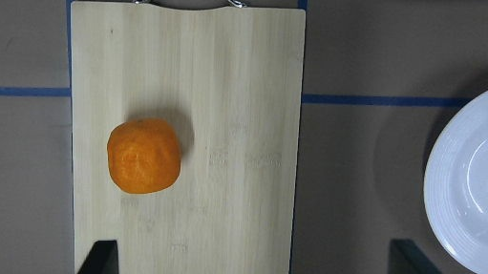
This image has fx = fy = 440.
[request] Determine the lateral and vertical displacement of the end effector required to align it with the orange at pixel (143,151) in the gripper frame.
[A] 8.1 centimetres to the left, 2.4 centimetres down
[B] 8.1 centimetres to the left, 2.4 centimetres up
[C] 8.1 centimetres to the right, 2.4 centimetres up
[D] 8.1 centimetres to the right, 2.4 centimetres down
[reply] [A]
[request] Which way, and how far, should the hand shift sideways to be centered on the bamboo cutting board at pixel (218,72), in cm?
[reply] 1.2 centimetres to the left
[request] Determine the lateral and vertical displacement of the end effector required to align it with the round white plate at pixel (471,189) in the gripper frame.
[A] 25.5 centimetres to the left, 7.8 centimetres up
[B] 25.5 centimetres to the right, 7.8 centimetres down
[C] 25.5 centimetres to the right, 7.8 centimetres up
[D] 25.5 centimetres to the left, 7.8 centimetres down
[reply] [B]
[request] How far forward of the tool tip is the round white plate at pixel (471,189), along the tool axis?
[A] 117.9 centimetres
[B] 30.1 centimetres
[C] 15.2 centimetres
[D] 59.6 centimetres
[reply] [B]
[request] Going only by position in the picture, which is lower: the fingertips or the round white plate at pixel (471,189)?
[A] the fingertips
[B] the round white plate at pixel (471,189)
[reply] [A]
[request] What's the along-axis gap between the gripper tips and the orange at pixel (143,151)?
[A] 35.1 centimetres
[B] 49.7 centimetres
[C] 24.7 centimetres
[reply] [C]
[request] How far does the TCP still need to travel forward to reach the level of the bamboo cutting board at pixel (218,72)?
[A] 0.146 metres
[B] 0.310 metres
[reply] [B]
